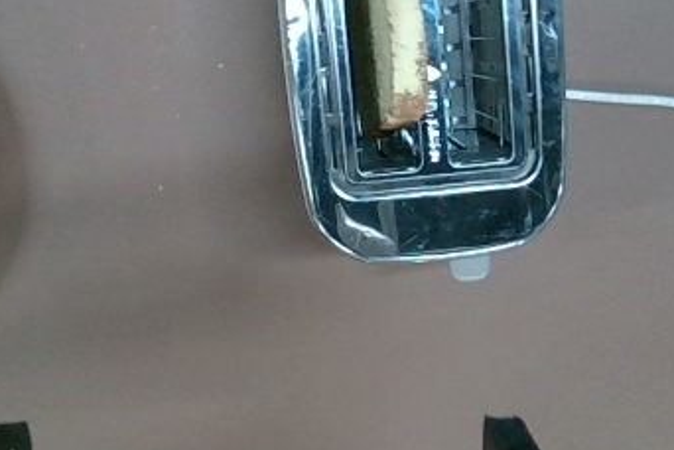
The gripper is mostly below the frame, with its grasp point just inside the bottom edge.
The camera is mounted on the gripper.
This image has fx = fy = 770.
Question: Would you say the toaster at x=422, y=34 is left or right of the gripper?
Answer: Right.

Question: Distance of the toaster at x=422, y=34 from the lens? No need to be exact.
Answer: 15 inches.

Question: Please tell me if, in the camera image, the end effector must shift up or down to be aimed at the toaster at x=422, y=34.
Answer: Up.

